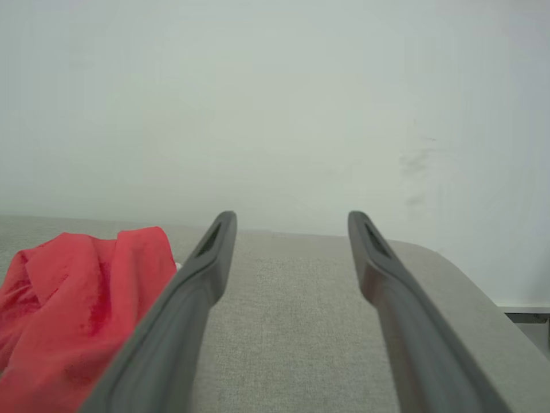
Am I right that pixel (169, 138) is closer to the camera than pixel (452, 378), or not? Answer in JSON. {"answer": false}
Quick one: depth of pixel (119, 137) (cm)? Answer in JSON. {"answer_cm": 60.2}
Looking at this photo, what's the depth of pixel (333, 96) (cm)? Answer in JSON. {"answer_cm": 56.2}
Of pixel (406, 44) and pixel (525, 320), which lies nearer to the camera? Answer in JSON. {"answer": "pixel (406, 44)"}
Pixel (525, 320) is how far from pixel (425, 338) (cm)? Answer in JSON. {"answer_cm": 107.4}
